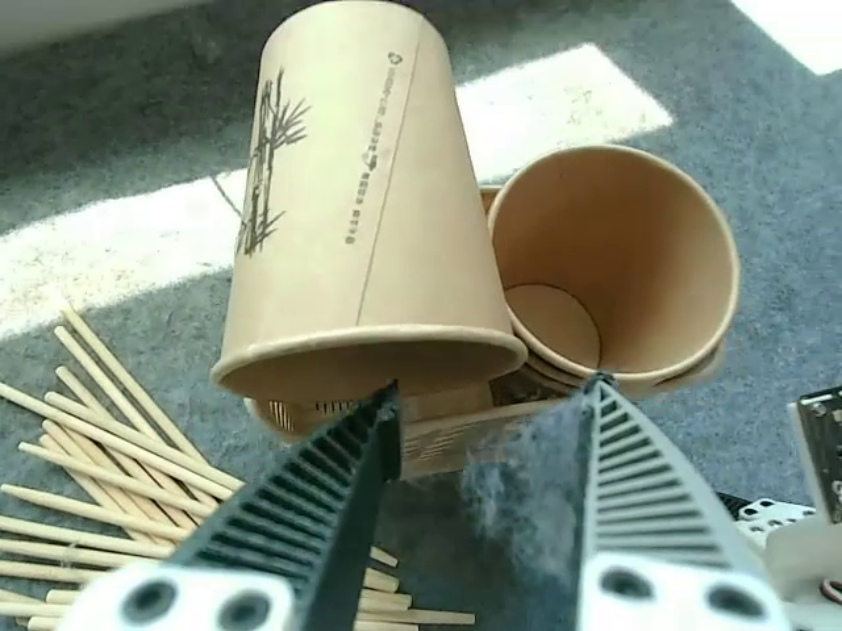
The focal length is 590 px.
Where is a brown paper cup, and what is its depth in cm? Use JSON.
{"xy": [619, 262], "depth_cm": 22.6}
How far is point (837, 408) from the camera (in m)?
0.18
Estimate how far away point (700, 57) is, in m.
0.47
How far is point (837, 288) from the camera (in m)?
0.40
